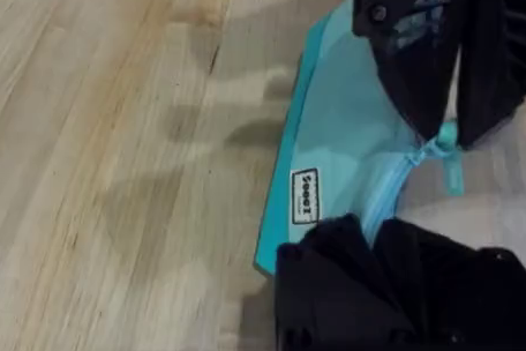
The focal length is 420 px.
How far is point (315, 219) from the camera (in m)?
0.21
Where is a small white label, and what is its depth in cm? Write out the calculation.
Position in the image: (303, 179)
Edges: (305, 170), (305, 223)
Size in pixels = 223 - 170 = 53 px
Physical size: about 2.7 cm
Depth = focal length * physical size / size in pixels = 420 * 2.7 / 53 = 21.4 cm
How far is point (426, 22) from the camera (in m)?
0.16
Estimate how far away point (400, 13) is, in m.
0.15
